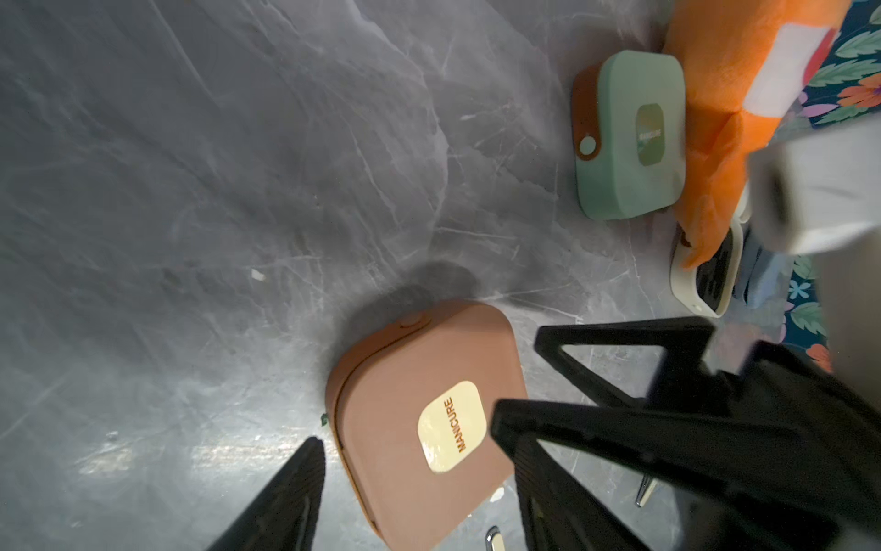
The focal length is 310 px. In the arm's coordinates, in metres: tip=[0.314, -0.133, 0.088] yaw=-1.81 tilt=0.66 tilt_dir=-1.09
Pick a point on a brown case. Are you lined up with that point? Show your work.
Brown case: at (428, 419)
Going straight down, the gripper lands at: (373, 394)
Gap right in the image ≈ 0.028 m
Gap up in the image ≈ -0.017 m
Image right, in the arm's axes = (cos(yaw), sin(yaw)) = (cos(-1.81), sin(-1.81)) = (-0.237, -0.972)
Image up, in the arm's axes = (-sin(yaw), cos(yaw)) = (0.972, -0.237)
Move = gap right * image right + gap up * image up = 0.028 * (-0.237, -0.972) + (-0.017) * (0.972, -0.237) = (-0.023, -0.023) m
Target = tip + move = (0.314, -0.133) + (-0.023, -0.023) = (0.291, -0.156) m
Distance to move = sqrt((-0.023)^2 + (-0.023)^2) = 0.033 m
Lined up (within 0.02 m)? 0.033 >= 0.02, so no
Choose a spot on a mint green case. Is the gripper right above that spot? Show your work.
Mint green case: at (628, 133)
Going straight down, the gripper lands at: (373, 394)
Gap right in the image ≈ 0.189 m
Gap up in the image ≈ 0.140 m
Image right, in the arm's axes = (cos(yaw), sin(yaw)) = (cos(-1.81), sin(-1.81)) = (-0.237, -0.972)
Image up, in the arm's axes = (-sin(yaw), cos(yaw)) = (0.972, -0.237)
Move = gap right * image right + gap up * image up = 0.189 * (-0.237, -0.972) + 0.140 * (0.972, -0.237) = (0.091, -0.217) m
Target = tip + move = (0.314, -0.133) + (0.091, -0.217) = (0.405, -0.350) m
Distance to move = sqrt(0.091^2 + (-0.217)^2) = 0.235 m
Lined up (within 0.02 m)? 0.235 >= 0.02, so no
